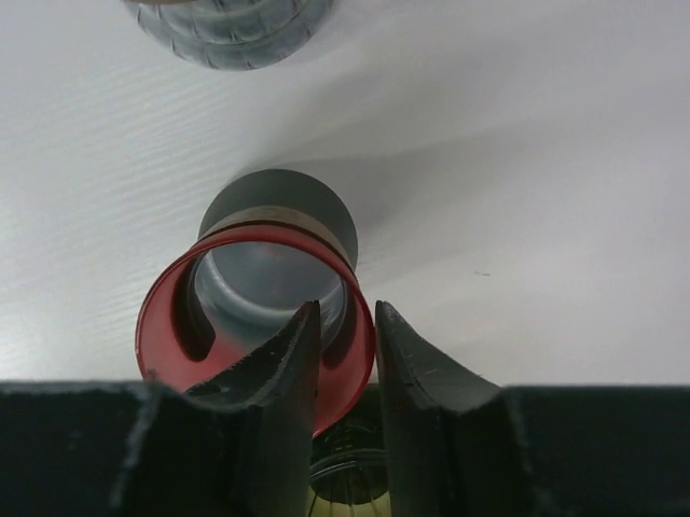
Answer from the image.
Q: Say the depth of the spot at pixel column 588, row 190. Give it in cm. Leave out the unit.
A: 26
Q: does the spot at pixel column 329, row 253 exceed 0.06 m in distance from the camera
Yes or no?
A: yes
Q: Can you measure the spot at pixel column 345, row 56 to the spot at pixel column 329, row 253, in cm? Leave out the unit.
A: 14
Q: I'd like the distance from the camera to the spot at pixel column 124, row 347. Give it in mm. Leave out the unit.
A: 259
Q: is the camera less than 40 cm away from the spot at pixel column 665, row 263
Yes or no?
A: yes
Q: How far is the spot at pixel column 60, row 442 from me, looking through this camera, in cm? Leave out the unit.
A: 3
